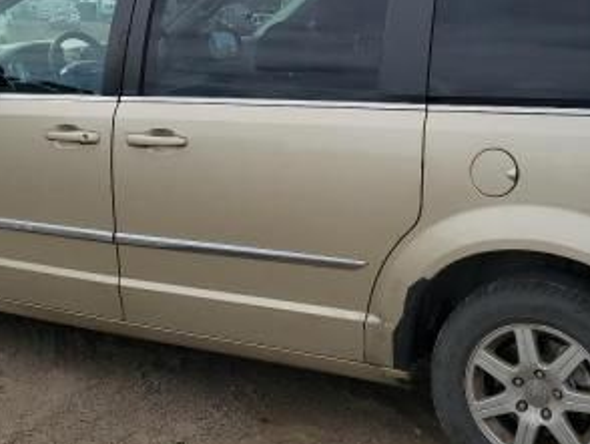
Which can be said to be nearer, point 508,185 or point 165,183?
point 508,185

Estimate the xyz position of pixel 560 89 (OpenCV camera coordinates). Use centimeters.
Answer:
(80, -40, 312)

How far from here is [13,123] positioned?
162 inches

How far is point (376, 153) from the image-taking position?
3.32 metres

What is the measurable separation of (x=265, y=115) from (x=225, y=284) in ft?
2.05

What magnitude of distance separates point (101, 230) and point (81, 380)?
0.72 metres

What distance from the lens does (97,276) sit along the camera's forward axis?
4023 mm

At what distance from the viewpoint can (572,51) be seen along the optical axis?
3.12 m

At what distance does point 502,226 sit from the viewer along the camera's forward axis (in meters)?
3.14

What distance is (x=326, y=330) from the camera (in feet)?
11.7

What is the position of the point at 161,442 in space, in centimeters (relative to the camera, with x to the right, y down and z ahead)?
(-47, 78, 376)

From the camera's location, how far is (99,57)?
3991mm

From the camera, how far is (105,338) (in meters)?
4.76

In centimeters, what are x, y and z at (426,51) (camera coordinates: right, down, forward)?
(42, -55, 332)

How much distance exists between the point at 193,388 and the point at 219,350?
0.40m

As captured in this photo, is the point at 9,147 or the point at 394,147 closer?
the point at 394,147

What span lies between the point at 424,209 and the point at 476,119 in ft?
1.07

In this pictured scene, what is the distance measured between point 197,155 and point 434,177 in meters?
0.88

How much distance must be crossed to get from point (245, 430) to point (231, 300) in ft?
1.63

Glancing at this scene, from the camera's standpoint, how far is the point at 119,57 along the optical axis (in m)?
3.92
